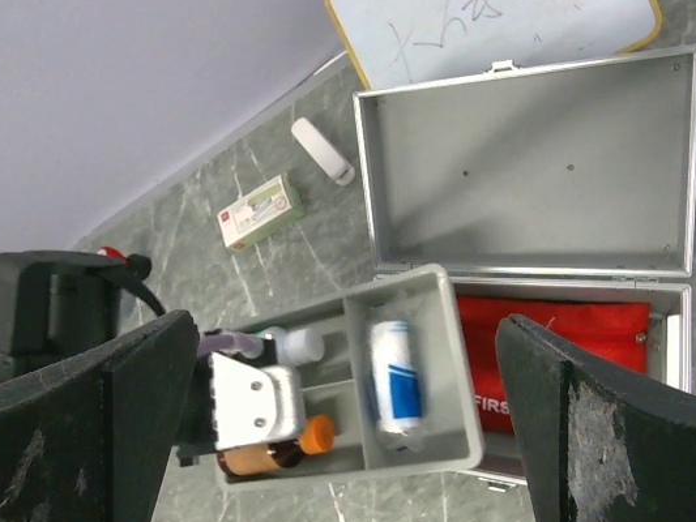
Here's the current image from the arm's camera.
Checking: how far is the white tube at [323, 150] from my camera right now? Tell me briefly.

Maybe 644 millimeters.

Could you work out the distance between the spot at [323, 274] and the small box at [257, 209]? Tell me briefly.

I'd say 123 millimeters.

How far away from the viewer does the spot at [303, 482] sit? Tell me briefly.

Maybe 401 millimeters.

What is the direct line distance between the white tube at [323, 150] and the spot at [220, 358]? Tell me briefly.

Looks like 395 millimeters.

How far apart are the spot at [643, 450] and the spot at [654, 440] in real space, point to point? Tell me briefly.

4 millimeters or so.

Compare the depth of the spot at [643, 450] and the small box at [257, 209]; which is closer to the camera? Tell me briefly.

The spot at [643, 450], I think.

What distance separates the spot at [37, 209] from the spot at [259, 520]? Tell me briefly.

569 millimeters or so.

